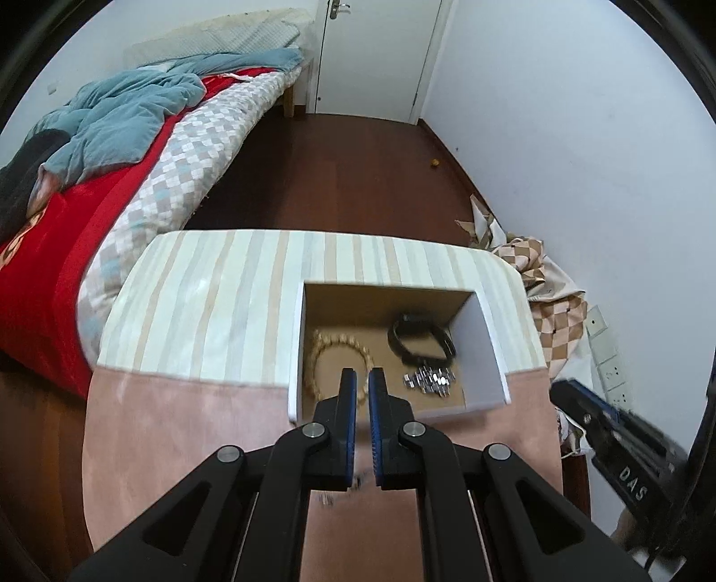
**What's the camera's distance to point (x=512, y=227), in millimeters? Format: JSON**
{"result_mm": 1058}

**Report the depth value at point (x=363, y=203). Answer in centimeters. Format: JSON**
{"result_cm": 117.3}

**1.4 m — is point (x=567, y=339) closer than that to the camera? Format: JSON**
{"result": true}

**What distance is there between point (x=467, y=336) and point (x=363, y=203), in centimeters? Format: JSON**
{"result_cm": 102.4}

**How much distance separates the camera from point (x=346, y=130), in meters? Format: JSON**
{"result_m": 1.665}

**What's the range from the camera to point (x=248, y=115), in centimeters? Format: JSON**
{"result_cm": 68.6}

